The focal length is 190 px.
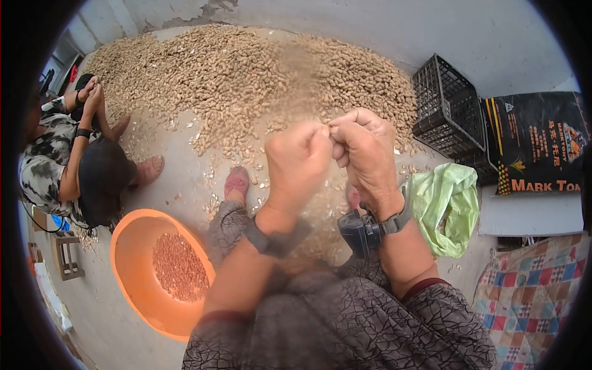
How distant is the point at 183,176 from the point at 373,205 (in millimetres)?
730

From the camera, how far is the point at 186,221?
0.646 m

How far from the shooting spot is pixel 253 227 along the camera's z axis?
0.212 meters

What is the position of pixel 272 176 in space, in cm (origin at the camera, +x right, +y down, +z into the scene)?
(-3.8, -1.2, 19.9)

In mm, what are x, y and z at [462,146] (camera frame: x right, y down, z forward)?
(767, -207, 694)

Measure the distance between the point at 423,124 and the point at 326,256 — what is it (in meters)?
0.719

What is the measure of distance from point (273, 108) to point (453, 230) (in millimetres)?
965

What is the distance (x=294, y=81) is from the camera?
70.8 cm

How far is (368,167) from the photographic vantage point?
0.184m

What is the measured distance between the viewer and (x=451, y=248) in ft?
1.845

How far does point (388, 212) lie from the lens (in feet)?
0.698

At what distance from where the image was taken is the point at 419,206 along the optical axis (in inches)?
23.62

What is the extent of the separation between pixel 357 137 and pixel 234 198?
51.8cm

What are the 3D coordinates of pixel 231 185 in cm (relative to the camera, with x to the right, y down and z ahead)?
(-26.6, -0.9, 62.4)

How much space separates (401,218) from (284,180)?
15.1 centimetres

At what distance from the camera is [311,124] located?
0.657ft

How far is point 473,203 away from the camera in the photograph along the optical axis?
1.931ft
